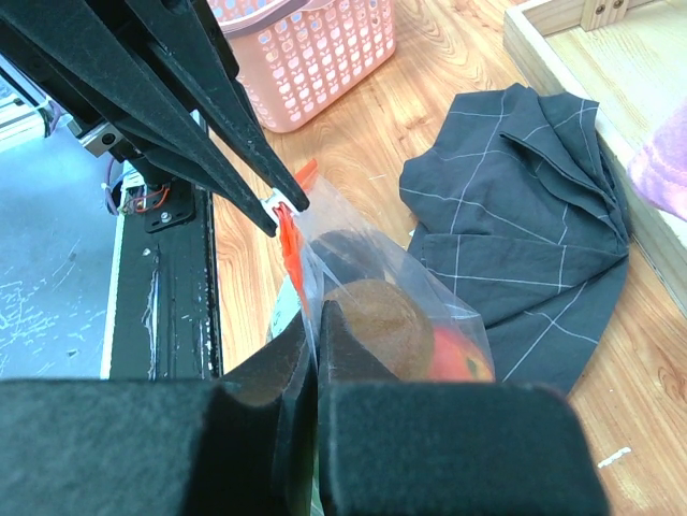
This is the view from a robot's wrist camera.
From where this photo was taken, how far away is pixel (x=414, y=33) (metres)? 0.632
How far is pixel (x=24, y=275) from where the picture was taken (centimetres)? 56.4
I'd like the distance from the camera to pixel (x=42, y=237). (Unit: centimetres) 59.9
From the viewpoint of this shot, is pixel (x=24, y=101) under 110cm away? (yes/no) yes
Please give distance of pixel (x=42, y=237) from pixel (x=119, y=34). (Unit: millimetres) 594
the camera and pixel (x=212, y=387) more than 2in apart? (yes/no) no
